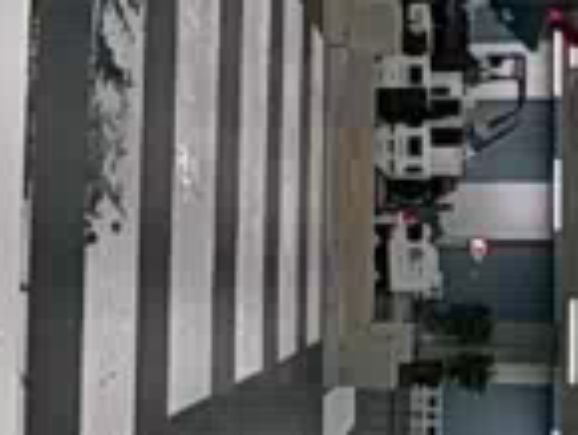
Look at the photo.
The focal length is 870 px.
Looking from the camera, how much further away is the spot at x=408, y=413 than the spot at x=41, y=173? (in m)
~12.38 metres.
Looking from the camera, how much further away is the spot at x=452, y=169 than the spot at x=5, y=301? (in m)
~9.37 metres.
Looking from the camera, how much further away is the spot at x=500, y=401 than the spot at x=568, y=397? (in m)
~2.25 metres.
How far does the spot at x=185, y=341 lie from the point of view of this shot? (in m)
~3.35 metres.
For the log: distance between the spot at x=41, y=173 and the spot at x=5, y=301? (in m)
~1.69 metres.
